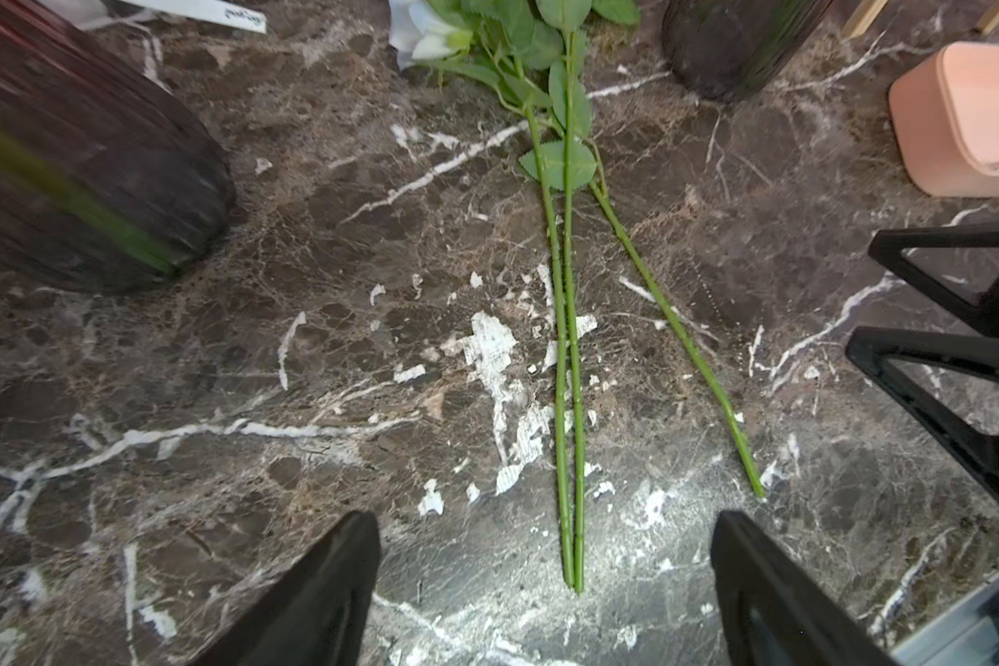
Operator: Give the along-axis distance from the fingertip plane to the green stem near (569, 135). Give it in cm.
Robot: 25.7
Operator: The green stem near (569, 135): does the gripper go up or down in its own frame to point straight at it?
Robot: up
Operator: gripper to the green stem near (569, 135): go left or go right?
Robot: right
